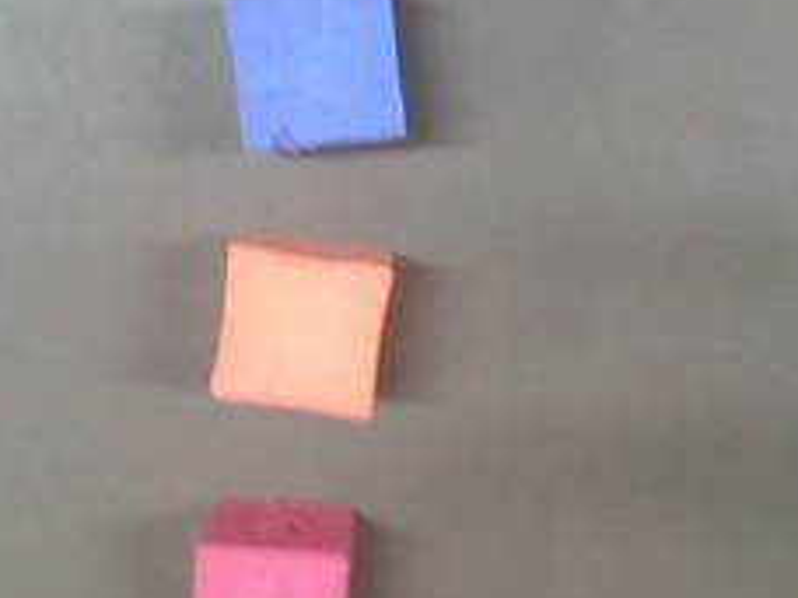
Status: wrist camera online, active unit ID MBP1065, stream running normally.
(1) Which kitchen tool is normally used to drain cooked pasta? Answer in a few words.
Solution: a colander
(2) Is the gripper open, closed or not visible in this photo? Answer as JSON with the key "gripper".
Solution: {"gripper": "not visible"}
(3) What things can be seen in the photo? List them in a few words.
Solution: blue block, orange block, pink block, grey surface
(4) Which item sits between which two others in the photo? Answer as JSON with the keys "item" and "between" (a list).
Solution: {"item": "orange block", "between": ["blue block", "pink block"]}
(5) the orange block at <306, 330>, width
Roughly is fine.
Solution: Close to 7 cm.
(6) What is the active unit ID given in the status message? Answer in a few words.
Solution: MBP1065
